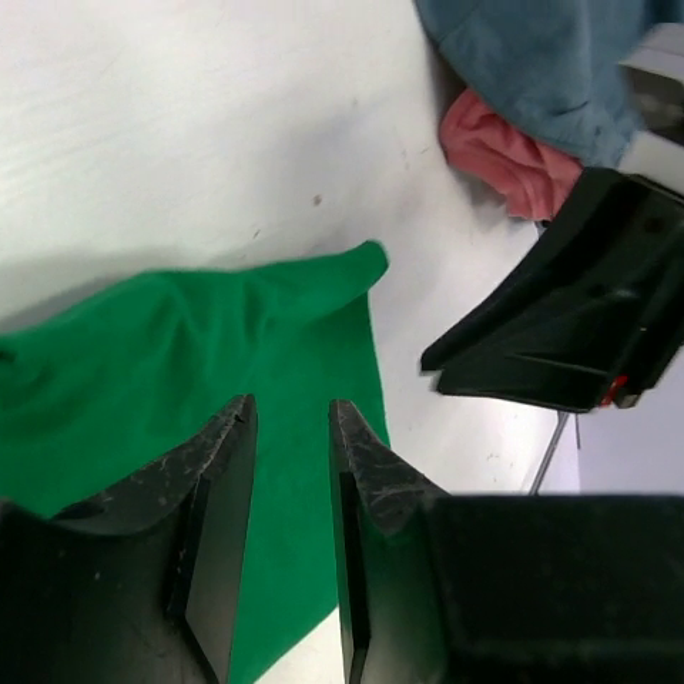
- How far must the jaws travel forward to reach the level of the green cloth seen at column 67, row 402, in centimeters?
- 1.6 cm
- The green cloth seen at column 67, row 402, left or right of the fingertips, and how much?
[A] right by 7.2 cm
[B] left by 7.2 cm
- [B] left by 7.2 cm
